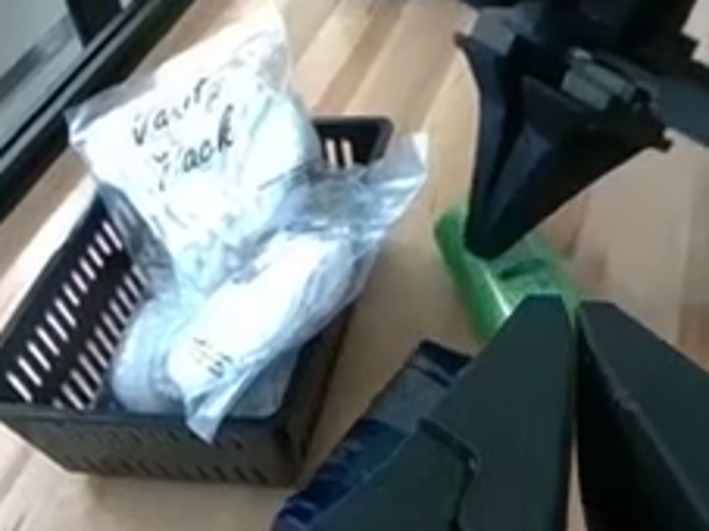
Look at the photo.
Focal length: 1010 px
Q: How much distance separates the camera from the surface at (685, 282)?
A: 0.388 m
Q: How much distance separates the camera from the surface at (329, 195)?
A: 0.380 m
Q: How much distance separates the camera from the surface at (276, 42)?
A: 0.406 m
Q: How much distance separates the camera from the surface at (20, 23)?
A: 2.803 m
Q: How much distance separates the camera from the surface at (45, 226)?
A: 0.506 m
